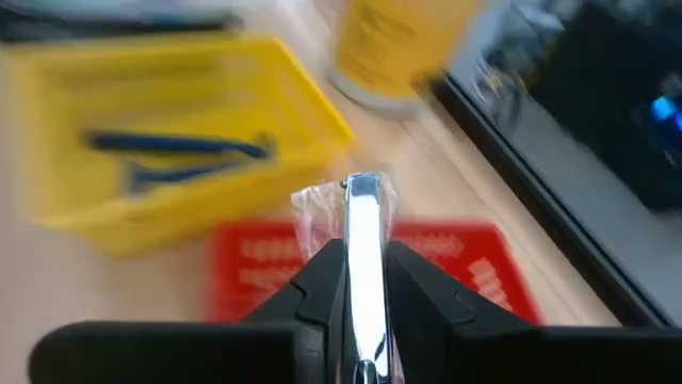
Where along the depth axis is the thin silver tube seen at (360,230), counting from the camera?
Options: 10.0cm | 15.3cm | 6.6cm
10.0cm

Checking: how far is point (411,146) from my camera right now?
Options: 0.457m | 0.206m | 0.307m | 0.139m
0.307m

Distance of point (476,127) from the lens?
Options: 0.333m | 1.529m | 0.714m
0.333m

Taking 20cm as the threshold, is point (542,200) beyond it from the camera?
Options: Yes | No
Yes

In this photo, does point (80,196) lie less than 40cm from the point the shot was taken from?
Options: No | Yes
Yes

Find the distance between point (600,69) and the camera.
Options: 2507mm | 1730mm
1730mm

